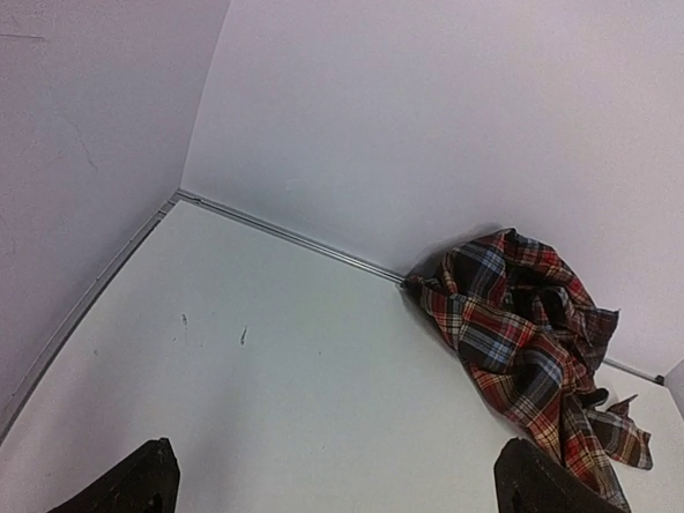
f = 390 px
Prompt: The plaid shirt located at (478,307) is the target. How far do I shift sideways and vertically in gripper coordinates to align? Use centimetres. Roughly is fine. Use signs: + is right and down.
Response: (17, 16)

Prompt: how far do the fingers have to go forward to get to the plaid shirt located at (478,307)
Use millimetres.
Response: 342

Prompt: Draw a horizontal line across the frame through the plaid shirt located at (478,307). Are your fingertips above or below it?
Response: below

